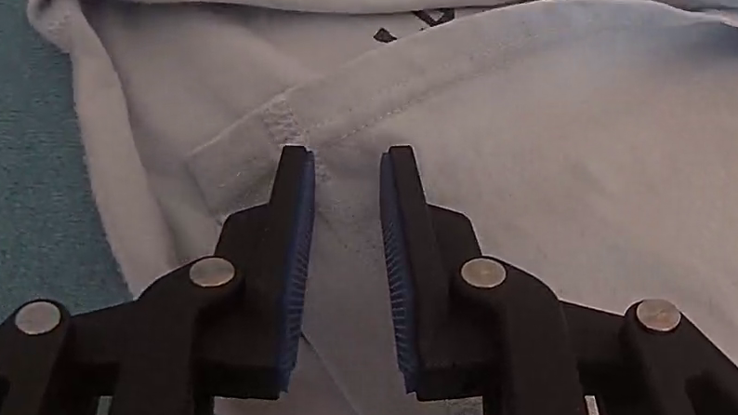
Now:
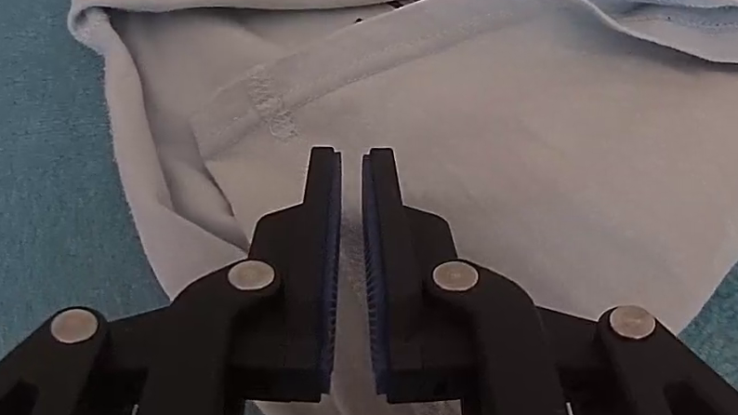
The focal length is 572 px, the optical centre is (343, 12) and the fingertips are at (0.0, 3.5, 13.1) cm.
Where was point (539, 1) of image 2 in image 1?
[598, 21]
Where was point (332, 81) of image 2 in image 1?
[367, 113]
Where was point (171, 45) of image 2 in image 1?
[158, 46]
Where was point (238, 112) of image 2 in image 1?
[257, 153]
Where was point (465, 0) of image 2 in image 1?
[519, 17]
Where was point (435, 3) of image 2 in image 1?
[487, 20]
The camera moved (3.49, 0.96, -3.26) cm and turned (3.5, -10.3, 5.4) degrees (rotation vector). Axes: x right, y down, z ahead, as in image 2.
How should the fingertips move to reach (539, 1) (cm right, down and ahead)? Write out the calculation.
Same point in image 1: (598, 21)
Lens distortion: significant, but it mostly cancels in the depth
Without the rotation = (598, 21) rotated by (-3.5, 10.3, -5.4) degrees = (735, 27)
Shift in x = 735 - 539 = 196 px
Pixels from centre = 735 - 343 = 392 px
Depth = (focal length * move right - pixels from centre * move ahead) / shift = (572 * 3.49 - 392 * (-3.26)) / 196 = (1996.28 - (-1277.92)) / 196 = 3274.2 / 196 = 16.7 cm
Right of the camera ~ 6.0 cm
Down from the camera ~ -0.3 cm
Offset = (right, down, depth) - fingertips = (6.0, -0.3, 16.7) - (0.0, 3.5, 13.1) = (6.0, -3.8, 3.6) cm
Between the fingers? no
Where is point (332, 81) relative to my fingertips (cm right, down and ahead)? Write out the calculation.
Same point in image 1: (367, 113)
Lens distortion: small
Without the rotation = (367, 113) rotated by (-3.5, 10.3, -5.4) degrees = (484, 145)
Shift in x = 484 - 332 = 152 px
Pixels from centre = 484 - 343 = 141 px
Depth = (focal length * move right - pixels from centre * move ahead) / shift = (572 * 3.49 - 141 * (-3.26)) / 152 = (1996.28 - (-459.66)) / 152 = 2455.94 / 152 = 16.2 cm
Right of the camera = (x - centre x) * depth / focal length = (332 - 343) * 16.2 / 572 = -0.3 cm
Down from the camera = (y - centre y) * depth / focal length = (81 - 12) * 16.2 / 572 = 2.0 cm
Offset = (right, down, depth) - fingertips = (-0.3, 2.0, 16.2) - (0.0, 3.5, 13.1) = (-0.3, -1.5, 3.1) cm
Between the fingers? no
